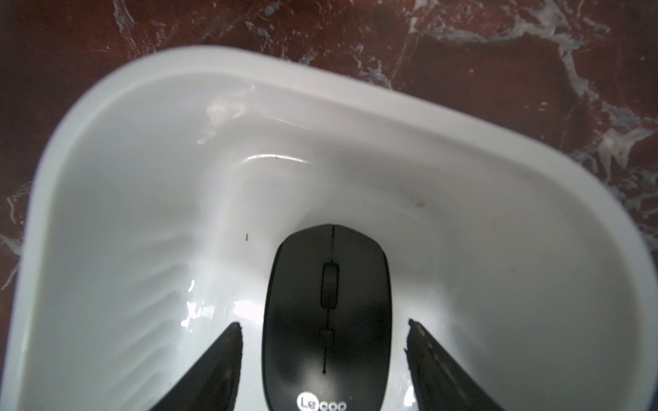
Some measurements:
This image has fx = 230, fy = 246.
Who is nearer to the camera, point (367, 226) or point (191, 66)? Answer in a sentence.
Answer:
Between point (367, 226) and point (191, 66), the one more in the foreground is point (191, 66).
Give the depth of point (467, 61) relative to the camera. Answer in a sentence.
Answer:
The distance from the camera to point (467, 61) is 11.5 centimetres.
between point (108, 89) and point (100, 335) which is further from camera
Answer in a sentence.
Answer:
Between point (100, 335) and point (108, 89), the one that lies farther from the camera is point (100, 335).
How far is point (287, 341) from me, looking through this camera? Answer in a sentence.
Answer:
The distance between the lens and point (287, 341) is 9.8 centimetres.
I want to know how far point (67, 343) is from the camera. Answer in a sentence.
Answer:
The distance between the lens and point (67, 343) is 7.8 centimetres.
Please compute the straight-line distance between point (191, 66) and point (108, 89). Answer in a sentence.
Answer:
Going straight from point (191, 66) to point (108, 89) covers 2.4 centimetres.
